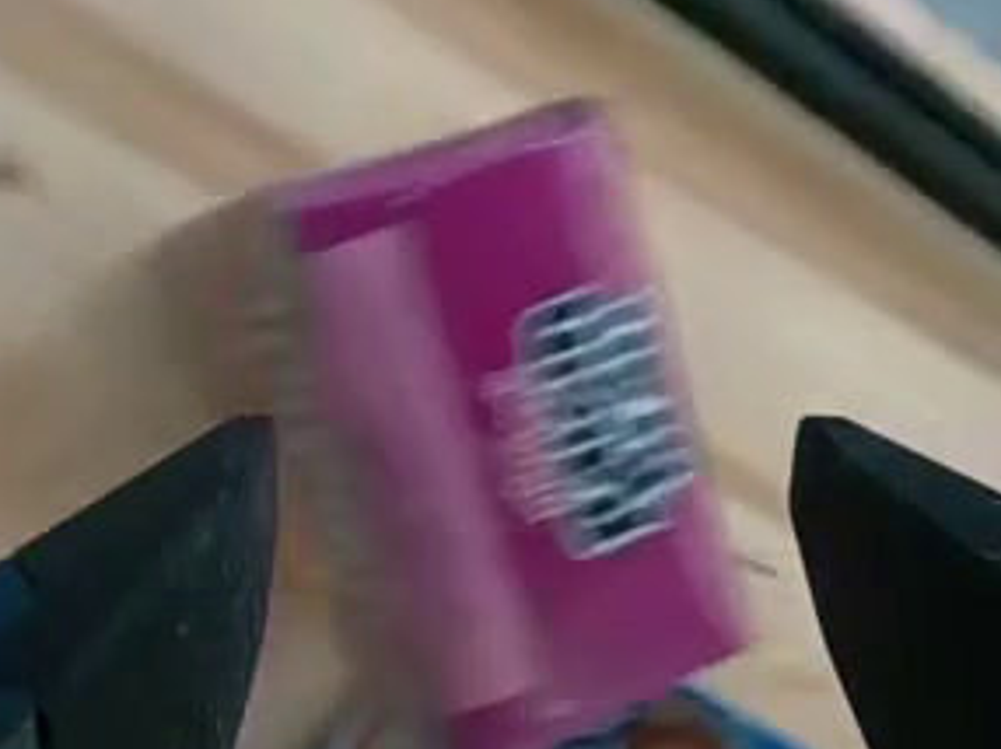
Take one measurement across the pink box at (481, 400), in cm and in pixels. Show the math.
Actual span ≈ 7.2 cm
Endpoints: (414, 150), (571, 735)
Apparent span = sqrt((571 - 414)^2 + (735 - 150)^2) = 606 px
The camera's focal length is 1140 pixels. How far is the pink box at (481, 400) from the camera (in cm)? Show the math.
Depth = focal length * actual span / apparent span = 1140 * 7.2 / 606 = 13.5 cm
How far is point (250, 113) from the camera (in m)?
0.248
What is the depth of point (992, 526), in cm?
8.1
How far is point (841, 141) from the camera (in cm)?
30.1
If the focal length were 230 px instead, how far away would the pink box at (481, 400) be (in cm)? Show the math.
Depth = focal length * actual span / apparent span = 230 * 7.2 / 606 = 2.7 cm
